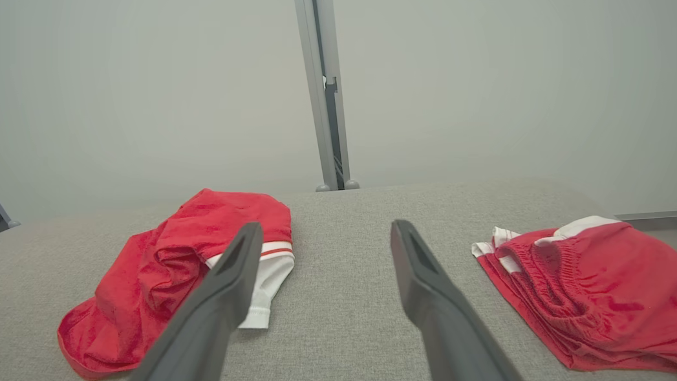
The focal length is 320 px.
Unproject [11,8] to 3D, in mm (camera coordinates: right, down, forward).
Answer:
(-702, -392, 605)

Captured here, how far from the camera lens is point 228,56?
68.0 centimetres

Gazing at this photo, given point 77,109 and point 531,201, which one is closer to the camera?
point 531,201

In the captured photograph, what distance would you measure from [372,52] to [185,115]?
45.6cm

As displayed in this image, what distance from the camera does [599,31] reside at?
642 millimetres

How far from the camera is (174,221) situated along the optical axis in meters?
0.283

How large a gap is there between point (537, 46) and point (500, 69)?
0.081 m

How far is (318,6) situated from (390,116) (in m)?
0.282

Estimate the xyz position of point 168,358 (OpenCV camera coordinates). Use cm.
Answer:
(-3.3, 3.2, 6.1)

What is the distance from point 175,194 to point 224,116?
266 mm

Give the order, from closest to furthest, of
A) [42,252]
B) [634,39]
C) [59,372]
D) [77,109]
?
[59,372]
[42,252]
[634,39]
[77,109]

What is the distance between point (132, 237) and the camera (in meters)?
0.318

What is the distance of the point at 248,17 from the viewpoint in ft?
2.115

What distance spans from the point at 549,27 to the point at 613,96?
224 mm

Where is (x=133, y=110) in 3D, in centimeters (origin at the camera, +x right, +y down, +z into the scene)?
(-48.9, -19.1, 72.9)

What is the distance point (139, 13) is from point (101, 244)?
493 millimetres

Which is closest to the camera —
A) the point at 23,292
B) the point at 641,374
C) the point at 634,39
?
the point at 641,374

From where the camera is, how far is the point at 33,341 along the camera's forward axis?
303 millimetres

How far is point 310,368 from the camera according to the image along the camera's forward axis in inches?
10.12

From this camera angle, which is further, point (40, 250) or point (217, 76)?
point (217, 76)

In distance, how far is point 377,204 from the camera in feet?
1.555

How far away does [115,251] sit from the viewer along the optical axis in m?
0.426

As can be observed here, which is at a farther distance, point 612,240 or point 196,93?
point 196,93
